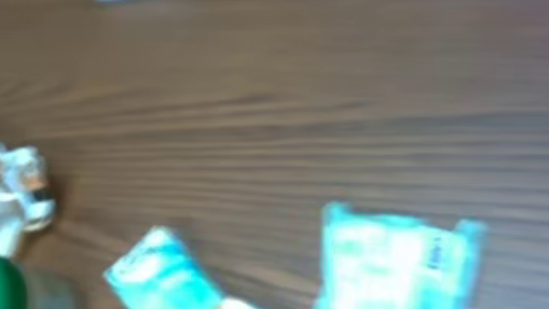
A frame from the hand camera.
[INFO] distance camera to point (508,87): 370 mm
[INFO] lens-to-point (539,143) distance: 351 mm
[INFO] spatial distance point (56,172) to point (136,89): 95 mm
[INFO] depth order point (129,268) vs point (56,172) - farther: point (56,172)
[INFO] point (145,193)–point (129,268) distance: 69 mm
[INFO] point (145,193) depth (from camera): 407 mm
